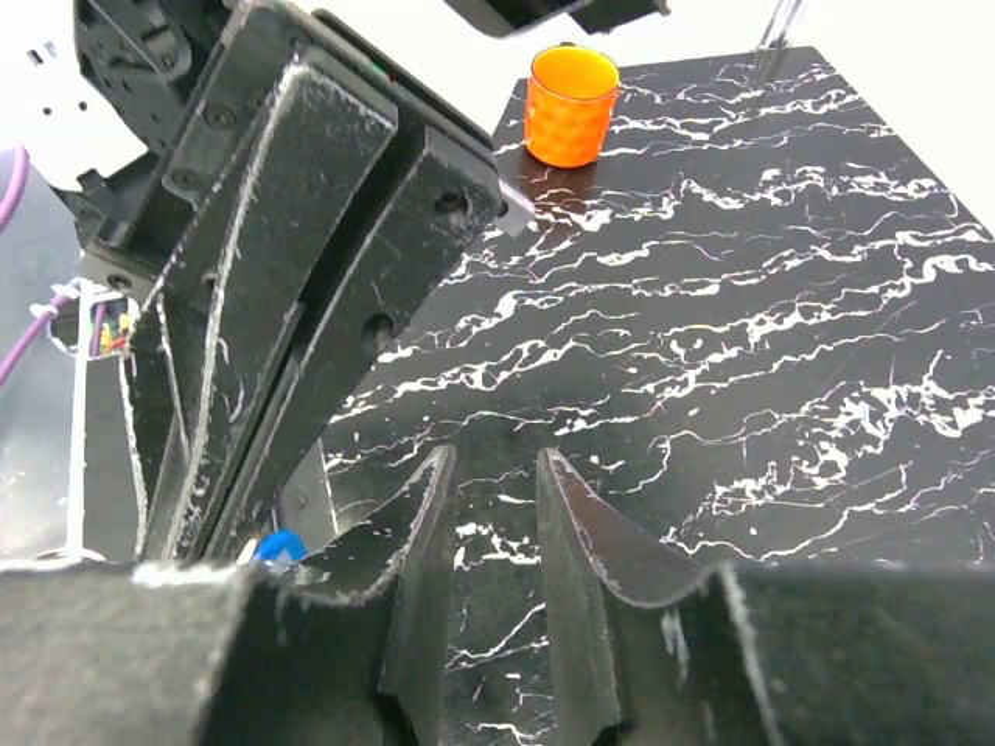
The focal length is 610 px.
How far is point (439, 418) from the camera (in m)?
0.472
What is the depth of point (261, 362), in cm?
12.7
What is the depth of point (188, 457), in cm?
13.0
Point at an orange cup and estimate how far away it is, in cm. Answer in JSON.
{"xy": [576, 81], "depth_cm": 60.8}
